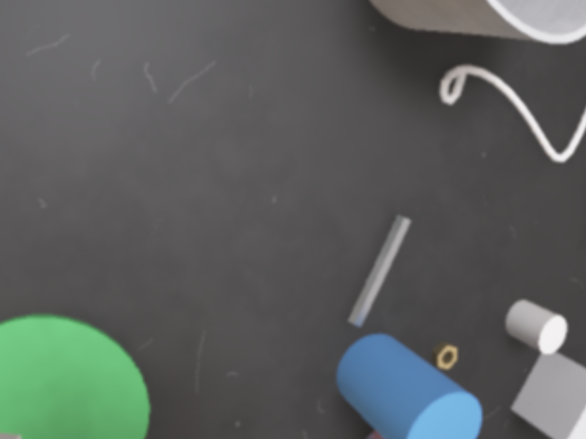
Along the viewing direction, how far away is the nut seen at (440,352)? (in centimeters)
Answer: 29.4
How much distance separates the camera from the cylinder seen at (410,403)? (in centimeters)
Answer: 22.2
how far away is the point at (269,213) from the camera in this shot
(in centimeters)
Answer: 24.9
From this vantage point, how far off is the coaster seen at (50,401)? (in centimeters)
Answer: 22.2
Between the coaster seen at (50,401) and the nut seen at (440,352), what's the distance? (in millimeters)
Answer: 204
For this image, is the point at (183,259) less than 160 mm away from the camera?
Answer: No
